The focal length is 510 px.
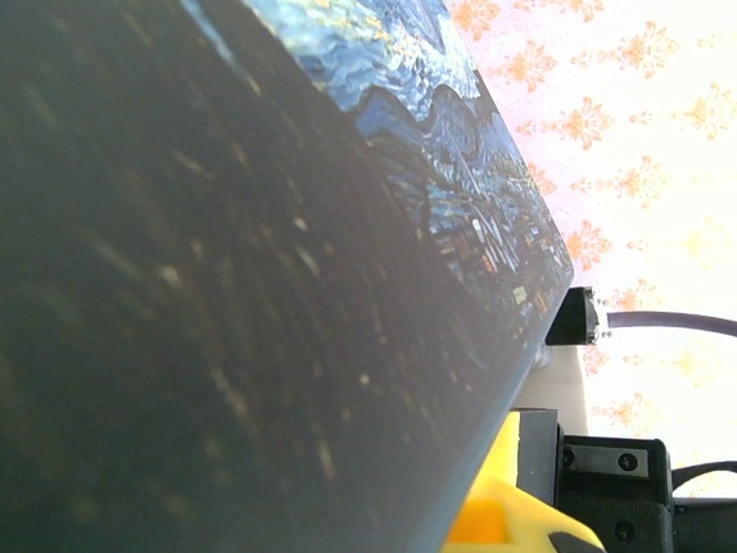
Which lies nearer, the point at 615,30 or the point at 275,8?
the point at 275,8

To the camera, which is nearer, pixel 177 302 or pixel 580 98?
pixel 177 302

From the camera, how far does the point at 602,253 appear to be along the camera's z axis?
60.9 centimetres

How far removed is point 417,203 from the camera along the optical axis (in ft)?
0.248

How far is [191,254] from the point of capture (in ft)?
0.147

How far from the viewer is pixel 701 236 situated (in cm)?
57.1

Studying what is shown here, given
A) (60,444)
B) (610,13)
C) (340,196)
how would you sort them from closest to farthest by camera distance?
(60,444), (340,196), (610,13)

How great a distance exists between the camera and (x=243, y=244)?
0.049m

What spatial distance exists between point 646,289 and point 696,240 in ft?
0.244

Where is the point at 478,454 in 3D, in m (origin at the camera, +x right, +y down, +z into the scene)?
(0.015, 0.025, 0.070)

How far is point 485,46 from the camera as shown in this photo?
0.616m

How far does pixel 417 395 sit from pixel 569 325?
155 mm

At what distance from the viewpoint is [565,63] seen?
58.9 centimetres

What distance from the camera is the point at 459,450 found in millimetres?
68

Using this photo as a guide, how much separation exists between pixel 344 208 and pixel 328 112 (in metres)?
0.013

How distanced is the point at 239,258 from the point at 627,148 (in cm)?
63.3

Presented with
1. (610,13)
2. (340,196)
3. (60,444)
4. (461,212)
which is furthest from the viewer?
(610,13)

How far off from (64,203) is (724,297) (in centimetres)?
68.4

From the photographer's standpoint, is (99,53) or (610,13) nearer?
(99,53)

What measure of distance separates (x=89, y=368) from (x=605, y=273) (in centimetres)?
65.1

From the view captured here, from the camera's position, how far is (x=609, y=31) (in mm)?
569

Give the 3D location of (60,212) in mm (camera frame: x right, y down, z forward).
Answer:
(-24, -5, 38)

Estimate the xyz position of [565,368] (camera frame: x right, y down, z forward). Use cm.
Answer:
(7.7, 3.6, 19.8)
